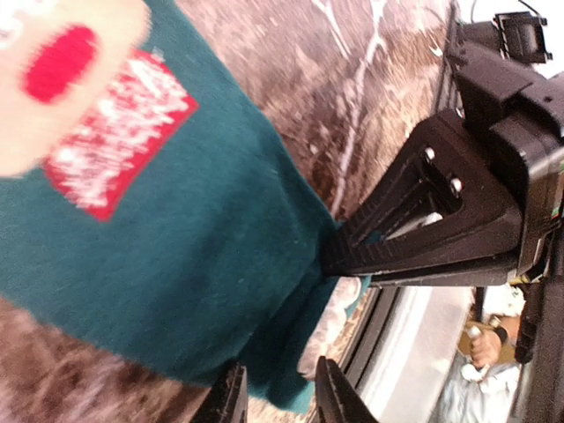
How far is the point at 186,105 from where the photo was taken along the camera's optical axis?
7.8 cm

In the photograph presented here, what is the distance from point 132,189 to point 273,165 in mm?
50

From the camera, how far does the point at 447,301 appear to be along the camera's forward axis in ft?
1.14

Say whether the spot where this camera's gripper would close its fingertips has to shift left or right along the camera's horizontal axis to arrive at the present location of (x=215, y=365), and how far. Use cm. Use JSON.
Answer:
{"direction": "left", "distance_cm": 2.3}

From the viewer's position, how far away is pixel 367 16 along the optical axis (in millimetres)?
156

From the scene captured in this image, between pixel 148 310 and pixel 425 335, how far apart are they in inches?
12.01

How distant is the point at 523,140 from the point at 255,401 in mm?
138

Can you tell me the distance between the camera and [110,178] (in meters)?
0.07

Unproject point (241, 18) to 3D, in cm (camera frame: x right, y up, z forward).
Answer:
(-1.2, 6.9, 9.2)

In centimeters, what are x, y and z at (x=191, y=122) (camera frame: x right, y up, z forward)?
(-2.3, 2.5, 8.0)

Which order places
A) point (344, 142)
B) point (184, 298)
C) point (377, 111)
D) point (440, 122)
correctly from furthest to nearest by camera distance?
point (377, 111) > point (344, 142) > point (440, 122) > point (184, 298)

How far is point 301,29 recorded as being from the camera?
11.4cm

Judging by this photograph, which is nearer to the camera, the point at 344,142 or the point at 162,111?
the point at 162,111

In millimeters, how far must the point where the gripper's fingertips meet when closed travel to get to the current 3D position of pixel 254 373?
22

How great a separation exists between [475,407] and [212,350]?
0.96 m

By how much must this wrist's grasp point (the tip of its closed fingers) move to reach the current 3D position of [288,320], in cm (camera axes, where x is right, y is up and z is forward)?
(0.3, 0.9, 2.5)

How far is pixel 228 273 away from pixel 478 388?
98.9 cm

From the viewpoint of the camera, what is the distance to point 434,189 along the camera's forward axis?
0.12 meters

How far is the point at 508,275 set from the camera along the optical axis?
92 millimetres

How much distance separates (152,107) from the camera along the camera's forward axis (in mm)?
71

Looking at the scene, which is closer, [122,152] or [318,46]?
[122,152]

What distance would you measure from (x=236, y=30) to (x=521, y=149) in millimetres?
98

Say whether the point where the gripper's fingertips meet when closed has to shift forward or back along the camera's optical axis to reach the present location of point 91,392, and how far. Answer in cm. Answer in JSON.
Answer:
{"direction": "back", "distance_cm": 2.6}

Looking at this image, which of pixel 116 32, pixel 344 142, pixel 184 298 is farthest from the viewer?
pixel 344 142

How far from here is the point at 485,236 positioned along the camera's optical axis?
0.255 ft

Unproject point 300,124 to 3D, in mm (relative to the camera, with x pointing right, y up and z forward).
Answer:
(10, 35, 118)

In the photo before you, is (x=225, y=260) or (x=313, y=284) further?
(x=313, y=284)
